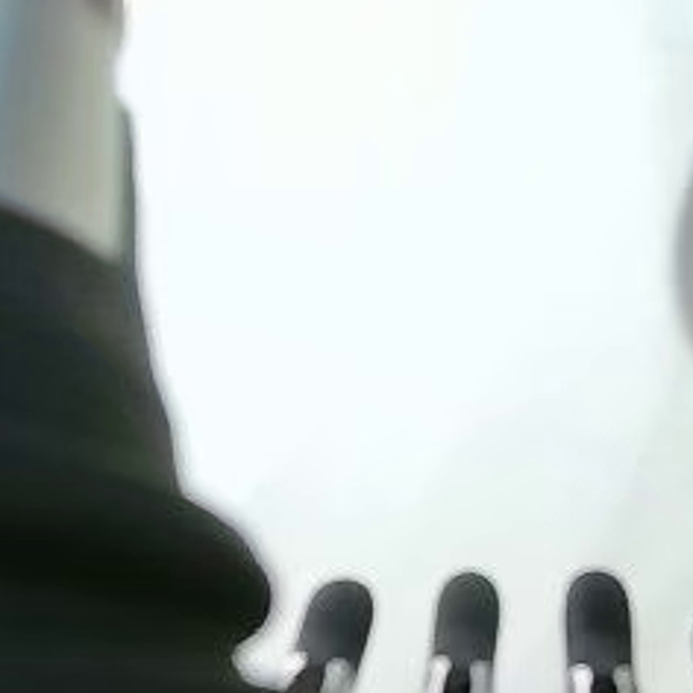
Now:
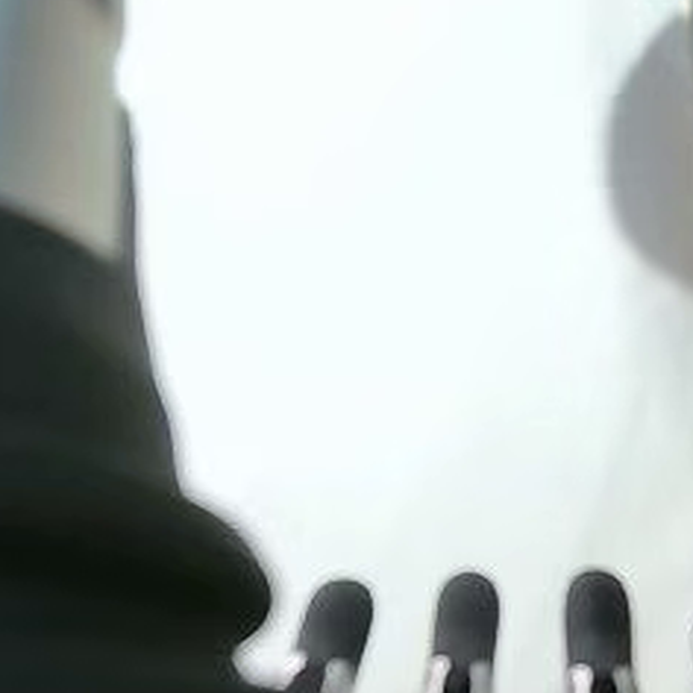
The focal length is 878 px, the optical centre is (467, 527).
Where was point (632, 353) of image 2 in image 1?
[680, 336]
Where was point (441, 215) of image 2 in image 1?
[495, 198]
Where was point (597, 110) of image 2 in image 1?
[654, 96]
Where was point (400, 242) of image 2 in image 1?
[453, 223]
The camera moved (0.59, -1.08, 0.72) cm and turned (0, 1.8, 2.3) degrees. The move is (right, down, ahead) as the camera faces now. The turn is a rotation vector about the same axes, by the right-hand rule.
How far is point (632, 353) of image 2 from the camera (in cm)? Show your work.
In image 1: (680, 336)
Lens distortion: small
Corrected for the turn = (680, 336) rotated by (0, -1.8, -2.3) degrees = (643, 330)
Disparity in y = 330 − 353 = -23 px
Pixels from centre = 330 − 527 = -197 px
Depth = (focal length × move down − pixels from centre × move ahead) ÷ disparity = (878 × (-1.08) − (-197) × 0.72) ÷ (-23) = (-948.24 − (-141.84)) ÷ (-23) = -806.4 ÷ (-23) = 35.1 cm
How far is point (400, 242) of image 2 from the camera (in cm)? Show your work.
In image 1: (453, 223)
Lens distortion: small
Corrected for the turn = (453, 223) rotated by (0, -1.8, -2.3) degrees = (413, 224)
Disparity in y = 224 − 242 = -18 px
Pixels from centre = 224 − 527 = -303 px
Depth = (focal length × move down − pixels from centre × move ahead) ÷ disparity = (878 × (-1.08) − (-303) × 0.72) ÷ (-18) = (-948.24 − (-218.16)) ÷ (-18) = -730.08 ÷ (-18) = 40.6 cm
